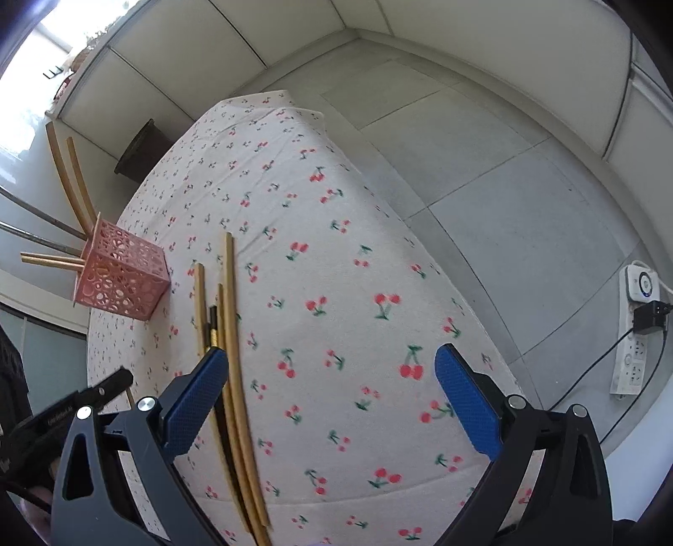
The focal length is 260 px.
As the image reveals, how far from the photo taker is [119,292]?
0.199 metres

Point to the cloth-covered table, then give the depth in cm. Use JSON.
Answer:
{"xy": [337, 235], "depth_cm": 16.5}

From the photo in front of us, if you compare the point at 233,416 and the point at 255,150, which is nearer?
the point at 233,416

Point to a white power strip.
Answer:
[631,357]

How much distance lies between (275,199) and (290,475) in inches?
8.08

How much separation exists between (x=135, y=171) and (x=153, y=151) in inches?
4.11

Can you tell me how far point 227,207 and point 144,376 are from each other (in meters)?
0.211

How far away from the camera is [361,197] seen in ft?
0.568

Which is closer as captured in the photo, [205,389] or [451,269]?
[205,389]

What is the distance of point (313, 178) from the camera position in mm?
193

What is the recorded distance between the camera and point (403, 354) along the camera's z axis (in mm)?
125

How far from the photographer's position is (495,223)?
36.4 cm

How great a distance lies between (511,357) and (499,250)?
168 mm

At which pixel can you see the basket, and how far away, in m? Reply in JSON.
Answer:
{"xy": [122, 282], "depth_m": 0.196}

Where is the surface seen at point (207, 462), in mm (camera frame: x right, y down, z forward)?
(-101, 150, 152)

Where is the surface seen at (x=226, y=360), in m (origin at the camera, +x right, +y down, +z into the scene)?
(-0.047, 0.037, 0.105)

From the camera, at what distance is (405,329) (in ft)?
0.422

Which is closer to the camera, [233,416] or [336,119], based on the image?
[233,416]

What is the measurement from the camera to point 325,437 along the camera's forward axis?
0.414ft

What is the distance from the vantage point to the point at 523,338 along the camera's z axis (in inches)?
11.69
